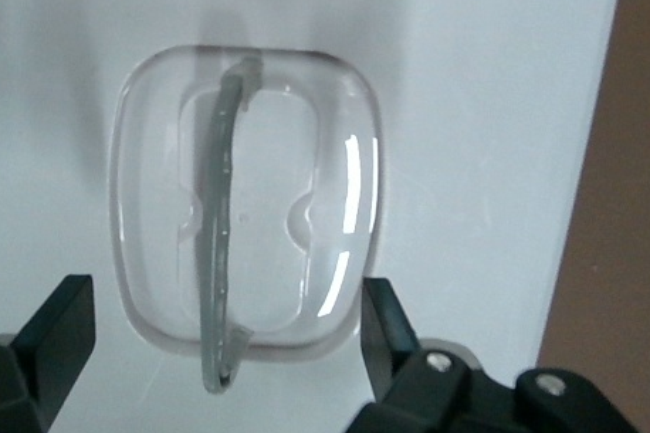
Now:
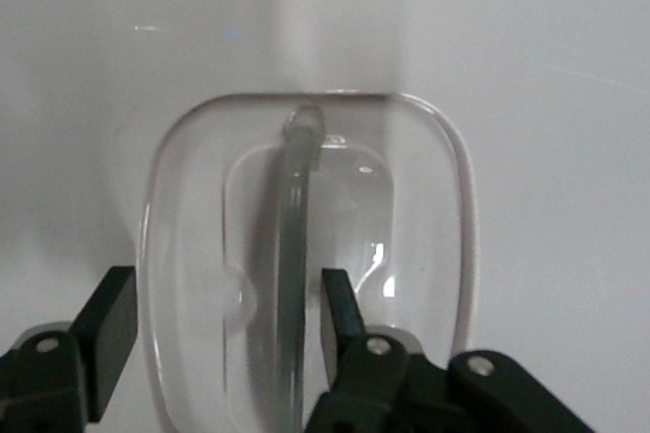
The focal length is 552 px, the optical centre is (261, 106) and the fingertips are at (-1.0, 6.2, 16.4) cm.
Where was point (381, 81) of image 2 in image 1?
[309, 41]
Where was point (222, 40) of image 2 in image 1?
[179, 1]
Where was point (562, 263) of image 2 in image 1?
[456, 198]
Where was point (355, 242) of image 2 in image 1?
[286, 171]
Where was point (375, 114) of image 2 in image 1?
[304, 68]
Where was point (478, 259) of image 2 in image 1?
[388, 191]
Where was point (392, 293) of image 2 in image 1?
[317, 216]
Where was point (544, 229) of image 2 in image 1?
[442, 169]
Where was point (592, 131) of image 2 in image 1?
[485, 89]
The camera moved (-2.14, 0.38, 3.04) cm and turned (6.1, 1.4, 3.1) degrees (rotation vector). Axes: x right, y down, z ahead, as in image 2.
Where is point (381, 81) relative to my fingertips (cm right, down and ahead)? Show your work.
Same point in image 1: (309, 41)
Lens distortion: small
Without the rotation = (309, 41) rotated by (-6.1, -1.4, -3.1) degrees = (293, 98)
Parallax in x = 293 − 381 = -88 px
Pixels from centre = 293 − 261 = 32 px
Depth = (focal length × move right − pixels from centre × move ahead) ÷ parallax = (552 × (-2.14) − 32 × 3.04) ÷ (-88) = (-1181.28 − 97.28) ÷ (-88) = -1278.56 ÷ (-88) = 14.5 cm
Right of the camera = (x − centre x) × depth ÷ focal length = (381 − 261) × 14.5 ÷ 552 = 3.2 cm
Down from the camera = (y − centre y) × depth ÷ focal length = (81 − 106) × 14.5 ÷ 552 = -0.7 cm
From the fingertips = (right, down, depth) − fingertips = (3.2, -0.7, 14.5) − (-1.0, 6.2, 16.4) = (4.2, -6.9, -1.9) cm
Between the fingers? no
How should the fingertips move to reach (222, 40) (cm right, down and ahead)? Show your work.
Same point in image 1: (179, 1)
Lens distortion: small
Without the rotation = (179, 1) rotated by (-6.1, -1.4, -3.1) degrees = (162, 65)
Parallax in x = 162 − 222 = -60 px
Pixels from centre = 162 − 261 = -99 px
Depth = (focal length × move right − pixels from centre × move ahead) ÷ parallax = (552 × (-2.14) − (-99) × 3.04) ÷ (-60) = (-1181.28 − (-300.96)) ÷ (-60) = -880.32 ÷ (-60) = 14.7 cm
Right of the camera = (x − centre x) × depth ÷ focal length = (222 − 261) × 14.7 ÷ 552 = -1.0 cm
Down from the camera = (y − centre y) × depth ÷ focal length = (40 − 106) × 14.7 ÷ 552 = -1.8 cm
From the fingertips = (right, down, depth) − fingertips = (-1.0, -1.8, 14.7) − (-1.0, 6.2, 16.4) = (0.0, -8.0, -1.7) cm
Between the fingers? no
